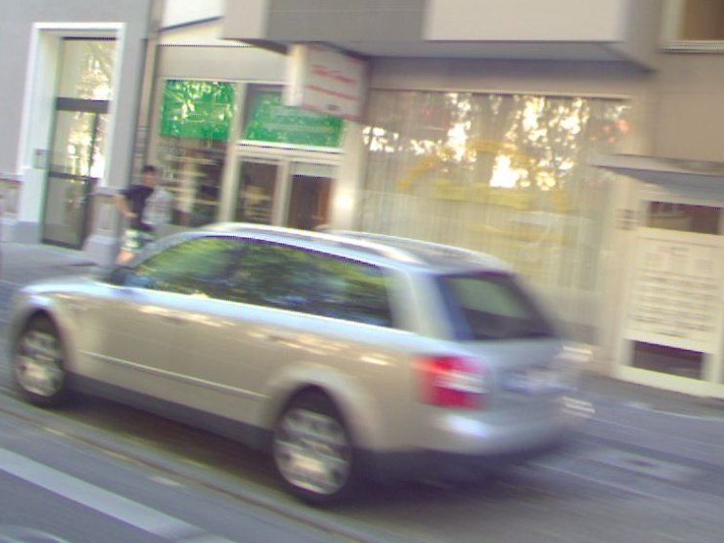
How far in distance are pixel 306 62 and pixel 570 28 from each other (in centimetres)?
394

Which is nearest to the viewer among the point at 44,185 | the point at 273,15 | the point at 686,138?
the point at 686,138

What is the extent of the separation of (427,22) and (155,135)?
6617 millimetres

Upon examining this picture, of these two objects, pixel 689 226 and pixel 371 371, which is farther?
pixel 689 226

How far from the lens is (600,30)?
31.7ft

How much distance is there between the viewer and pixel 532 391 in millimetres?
5459

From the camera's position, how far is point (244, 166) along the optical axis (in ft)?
51.5

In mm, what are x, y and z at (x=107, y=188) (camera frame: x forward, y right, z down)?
(16742, -4095, -1323)

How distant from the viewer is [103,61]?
63.2 feet

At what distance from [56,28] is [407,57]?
7702 millimetres

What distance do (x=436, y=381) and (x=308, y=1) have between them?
8.23 meters

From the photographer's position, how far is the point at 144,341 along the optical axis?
21.1 ft

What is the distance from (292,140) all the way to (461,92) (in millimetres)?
3061

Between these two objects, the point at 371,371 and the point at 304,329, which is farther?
the point at 304,329

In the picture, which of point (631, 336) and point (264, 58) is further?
point (264, 58)

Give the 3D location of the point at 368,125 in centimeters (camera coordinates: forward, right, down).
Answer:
(1359, 12, -196)

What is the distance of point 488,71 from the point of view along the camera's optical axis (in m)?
12.3

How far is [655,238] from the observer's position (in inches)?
424

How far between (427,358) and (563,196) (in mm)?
6982

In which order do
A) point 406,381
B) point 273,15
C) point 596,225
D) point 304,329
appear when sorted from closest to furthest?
1. point 406,381
2. point 304,329
3. point 596,225
4. point 273,15

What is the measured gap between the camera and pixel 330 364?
17.9 ft

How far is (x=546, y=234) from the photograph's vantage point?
38.3ft

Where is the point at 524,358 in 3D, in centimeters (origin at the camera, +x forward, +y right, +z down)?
(539, 92, 47)
